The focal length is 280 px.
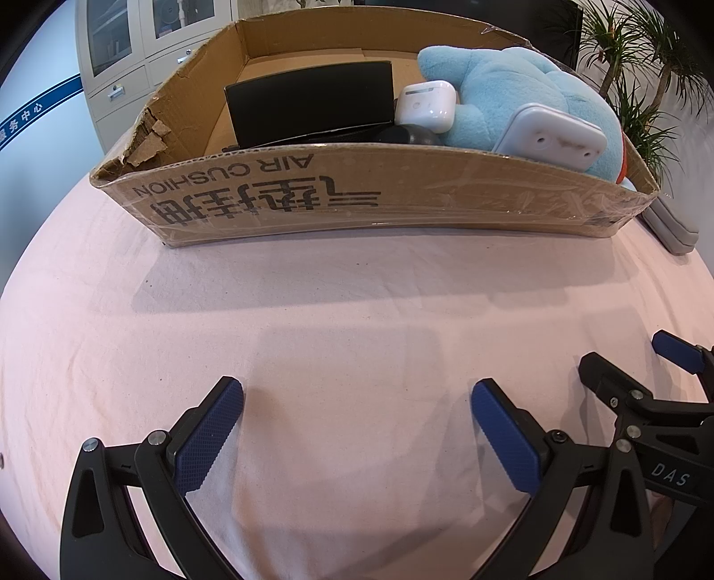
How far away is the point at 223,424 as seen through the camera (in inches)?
3.53

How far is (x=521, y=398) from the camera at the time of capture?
0.426ft

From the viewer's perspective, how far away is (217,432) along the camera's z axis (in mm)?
84

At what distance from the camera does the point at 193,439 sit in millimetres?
67

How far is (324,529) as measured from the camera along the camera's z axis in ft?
0.306

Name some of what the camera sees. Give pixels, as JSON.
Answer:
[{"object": "white case", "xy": [426, 105]}]
